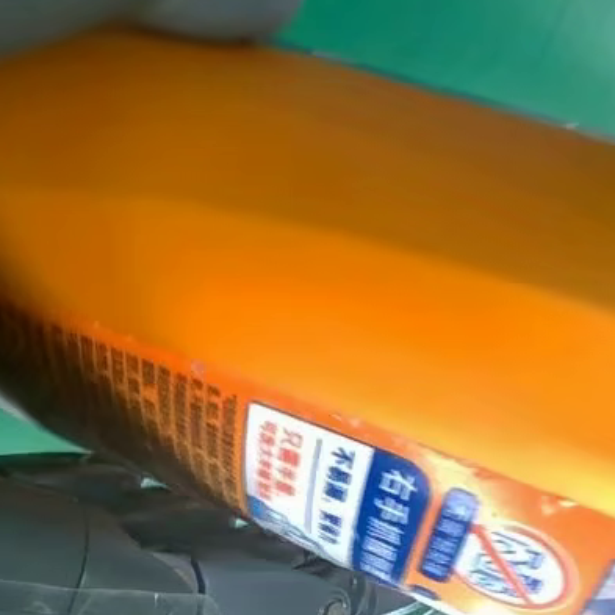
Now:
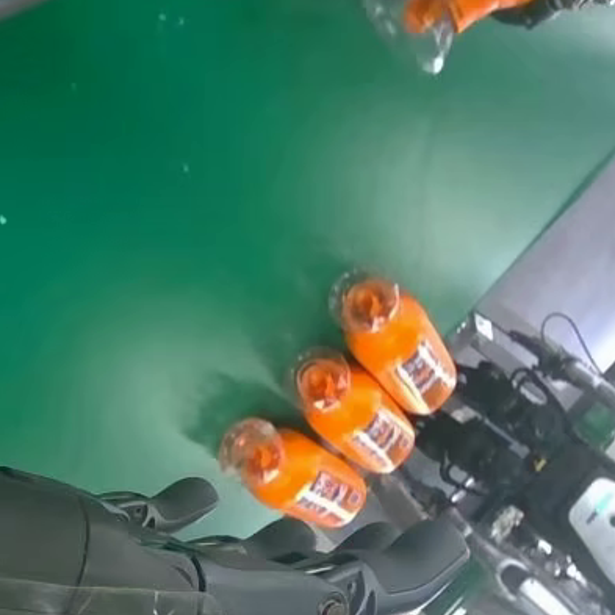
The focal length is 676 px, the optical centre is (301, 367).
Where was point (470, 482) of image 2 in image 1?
hidden
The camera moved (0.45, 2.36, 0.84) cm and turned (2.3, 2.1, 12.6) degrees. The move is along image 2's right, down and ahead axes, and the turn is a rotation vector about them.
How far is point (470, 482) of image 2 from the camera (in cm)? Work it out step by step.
Match in image 1: hidden, so can't triangulate
Depth ≈ 166.6 cm
